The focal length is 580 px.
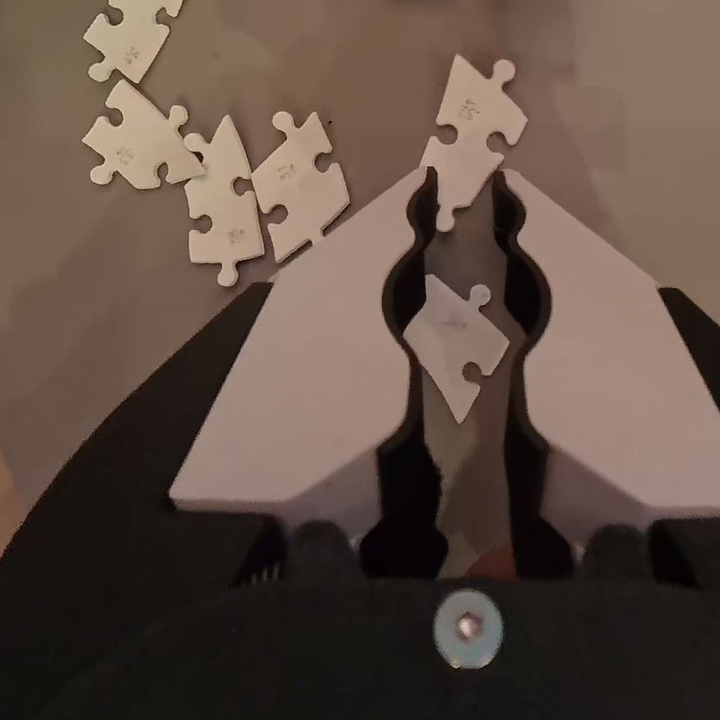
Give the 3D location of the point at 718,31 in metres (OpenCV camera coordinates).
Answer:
(0.087, -0.080, 0.114)

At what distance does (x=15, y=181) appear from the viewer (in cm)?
20.0

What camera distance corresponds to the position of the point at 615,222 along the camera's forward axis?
0.14 meters

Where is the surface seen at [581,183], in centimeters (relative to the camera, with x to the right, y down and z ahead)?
(5.7, -4.6, 13.5)

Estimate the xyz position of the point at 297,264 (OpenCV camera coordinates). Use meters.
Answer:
(-0.010, -0.018, 0.102)

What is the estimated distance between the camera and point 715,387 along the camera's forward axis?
7.3 cm

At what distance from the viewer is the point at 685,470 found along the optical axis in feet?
0.21

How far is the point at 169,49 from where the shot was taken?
0.17 metres

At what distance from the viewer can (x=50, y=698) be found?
0.06 m

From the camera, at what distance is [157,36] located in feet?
0.56

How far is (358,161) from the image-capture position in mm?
157

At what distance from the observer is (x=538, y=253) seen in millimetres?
96
